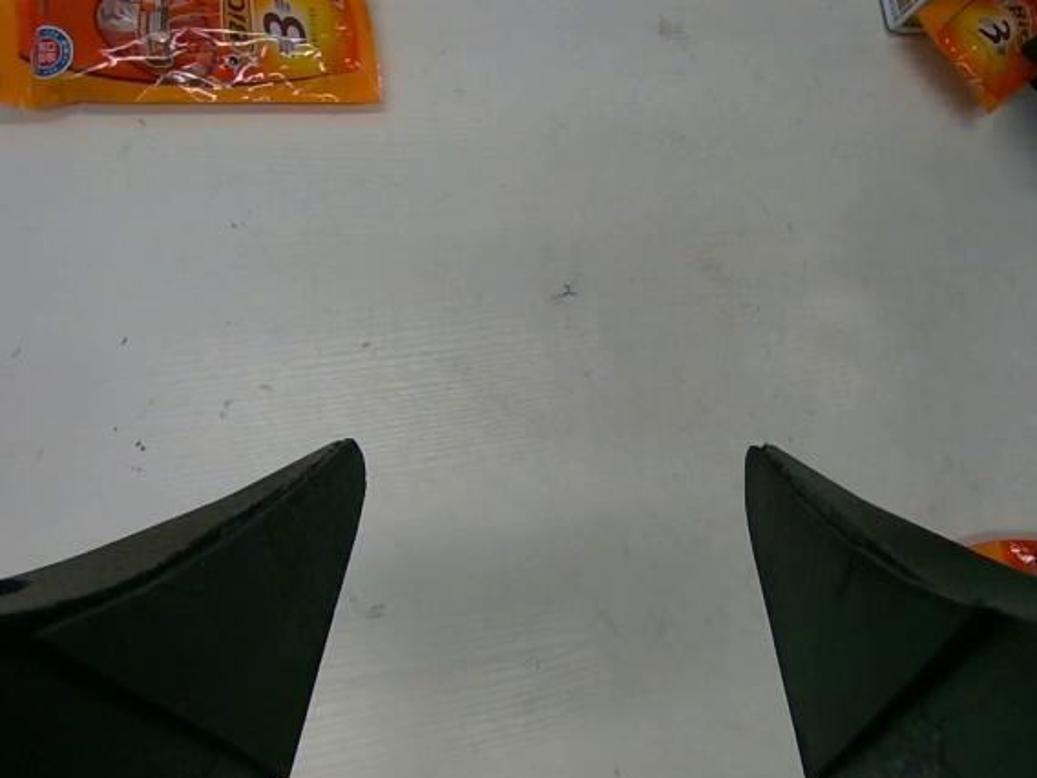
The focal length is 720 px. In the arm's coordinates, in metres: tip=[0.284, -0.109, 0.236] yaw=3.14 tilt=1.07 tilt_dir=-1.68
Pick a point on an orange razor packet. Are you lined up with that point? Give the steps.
Orange razor packet: at (86, 35)
Going straight down, the gripper lands at: (490, 483)
Error right in the picture ≈ -0.198 m
Error up in the picture ≈ 0.205 m
Picture right, in the arm's axes = (cos(yaw), sin(yaw)) = (cos(3.14), sin(3.14)) = (-1.000, 0.002)
Picture up, in the arm's axes = (-sin(yaw), cos(yaw)) = (-0.002, -1.000)
Move = error right · picture right + error up · picture up = -0.198 · (-1.000, 0.002) + 0.205 · (-0.002, -1.000) = (0.198, -0.205) m
Target = tip + move = (0.284, -0.109) + (0.198, -0.205) = (0.482, -0.314) m
Distance to move = √(0.198² + (-0.205)²) = 0.285 m
Lined up (within 0.02 m)? 0.285 ≥ 0.02, so no
